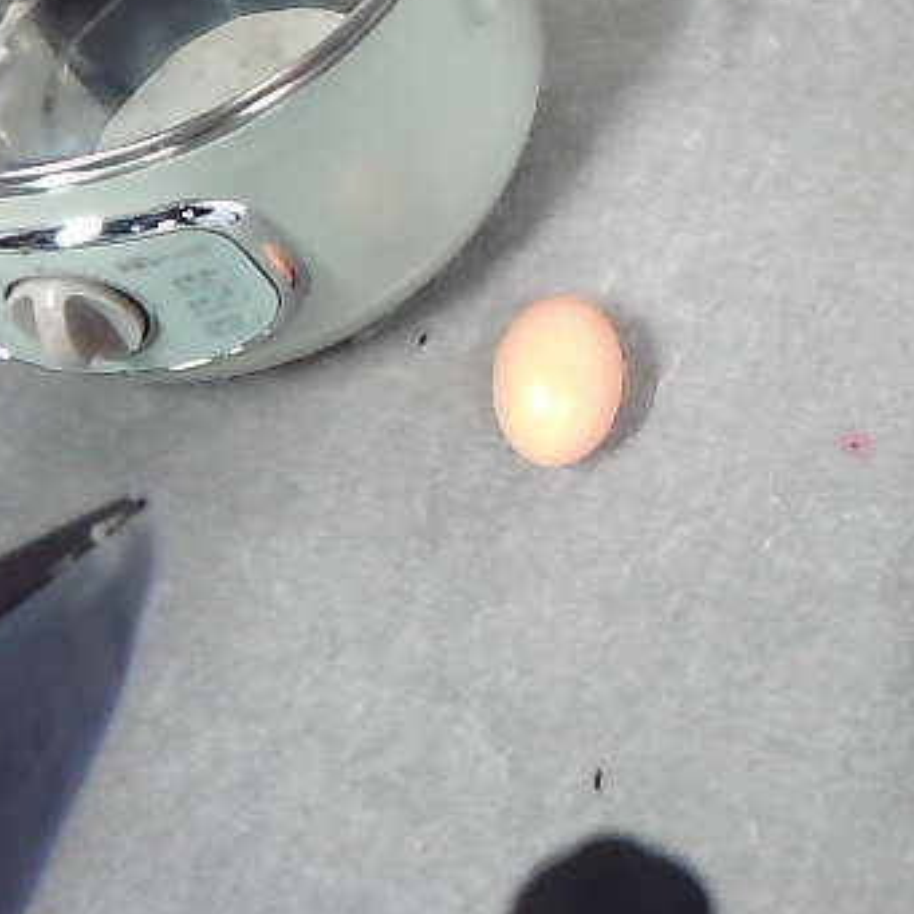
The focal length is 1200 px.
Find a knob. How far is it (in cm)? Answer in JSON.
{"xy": [79, 320], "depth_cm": 35.6}
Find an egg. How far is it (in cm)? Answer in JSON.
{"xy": [561, 352], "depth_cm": 39.0}
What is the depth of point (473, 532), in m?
0.402
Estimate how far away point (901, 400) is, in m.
0.403
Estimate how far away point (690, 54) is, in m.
0.488
